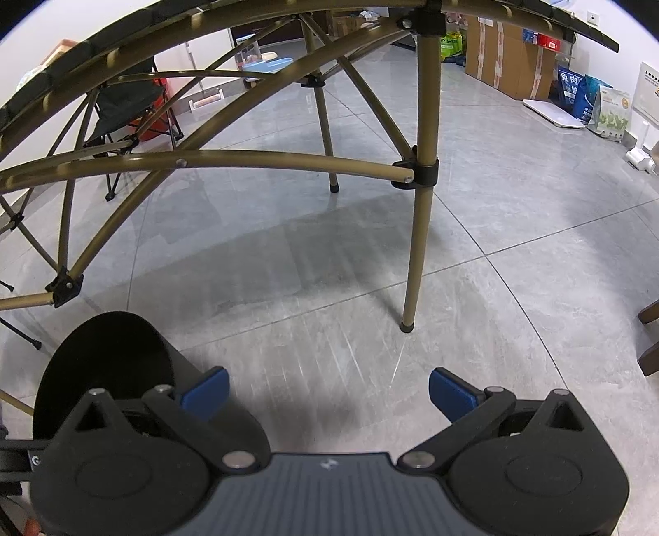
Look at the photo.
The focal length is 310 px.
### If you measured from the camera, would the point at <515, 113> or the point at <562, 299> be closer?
The point at <562, 299>.

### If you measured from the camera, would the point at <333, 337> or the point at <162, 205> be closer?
The point at <333, 337>.

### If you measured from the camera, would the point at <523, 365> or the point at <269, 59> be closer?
The point at <523, 365>.

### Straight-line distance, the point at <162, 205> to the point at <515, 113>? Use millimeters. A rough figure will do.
Approx. 1528 mm.

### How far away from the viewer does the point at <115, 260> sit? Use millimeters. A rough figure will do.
Approx. 720 mm.

